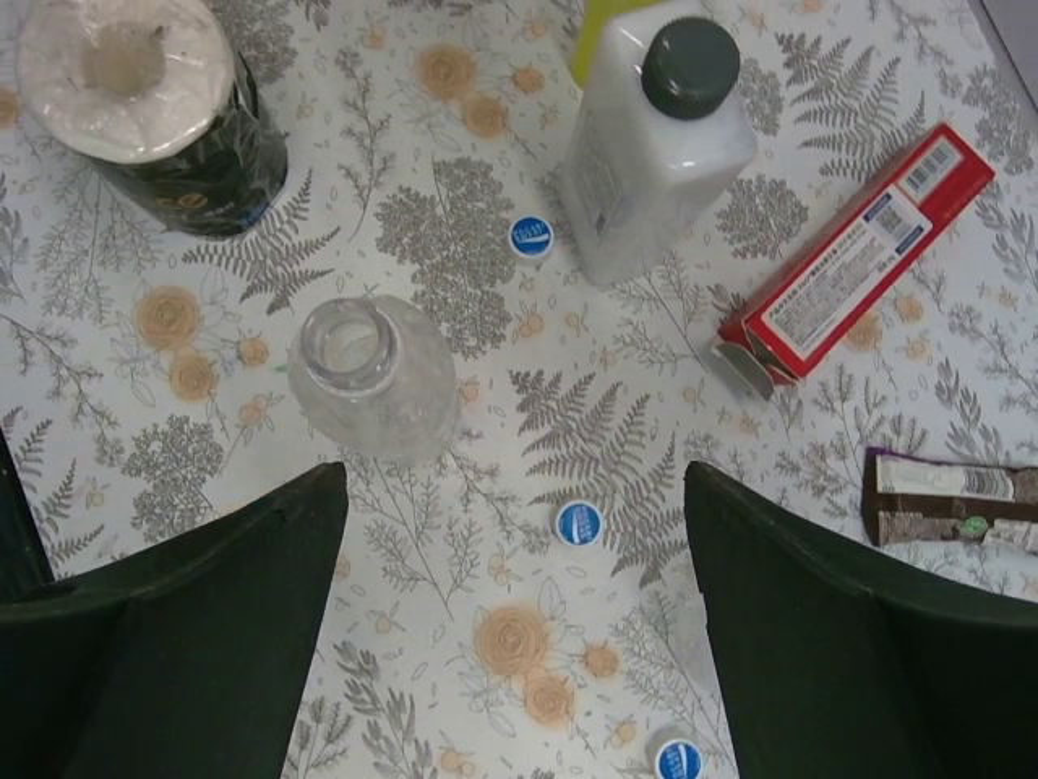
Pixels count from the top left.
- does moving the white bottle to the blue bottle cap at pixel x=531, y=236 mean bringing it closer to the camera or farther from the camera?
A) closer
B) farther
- B) farther
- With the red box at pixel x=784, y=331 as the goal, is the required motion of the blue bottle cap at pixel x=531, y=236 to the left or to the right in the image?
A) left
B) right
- B) right
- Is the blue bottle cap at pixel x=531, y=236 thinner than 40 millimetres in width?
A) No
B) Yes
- B) Yes
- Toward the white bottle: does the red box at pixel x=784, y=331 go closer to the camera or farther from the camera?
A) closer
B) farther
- A) closer
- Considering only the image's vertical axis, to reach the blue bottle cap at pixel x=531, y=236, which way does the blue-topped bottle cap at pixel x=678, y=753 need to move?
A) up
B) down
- A) up
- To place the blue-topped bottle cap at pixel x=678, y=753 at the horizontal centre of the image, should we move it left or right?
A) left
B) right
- A) left
